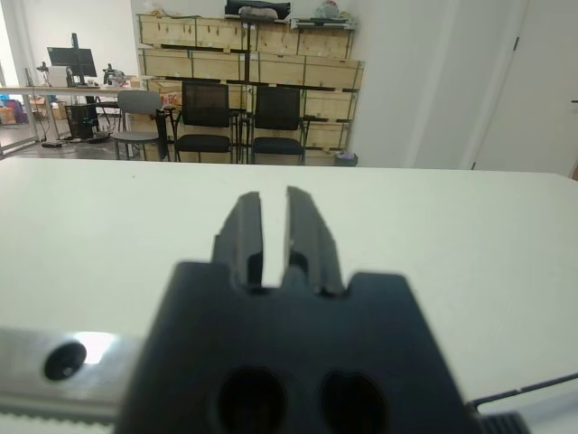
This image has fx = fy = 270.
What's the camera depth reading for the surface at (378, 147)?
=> approximately 2.35 m
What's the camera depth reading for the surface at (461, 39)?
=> approximately 1.74 m
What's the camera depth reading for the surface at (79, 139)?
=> approximately 3.19 m
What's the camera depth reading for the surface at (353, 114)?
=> approximately 2.46 m
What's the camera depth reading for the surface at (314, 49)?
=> approximately 2.30 m
